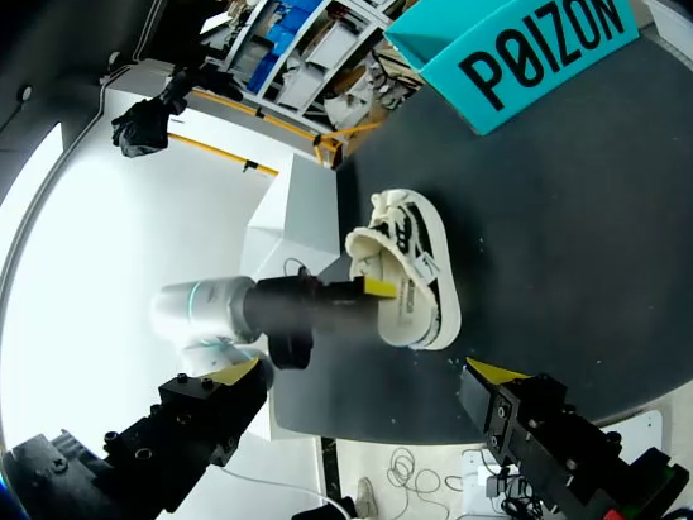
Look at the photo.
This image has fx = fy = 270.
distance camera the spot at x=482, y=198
about 0.329 m
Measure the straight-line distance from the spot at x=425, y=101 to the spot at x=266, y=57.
about 2.010 m
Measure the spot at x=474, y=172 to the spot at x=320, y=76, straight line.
about 2.134 m
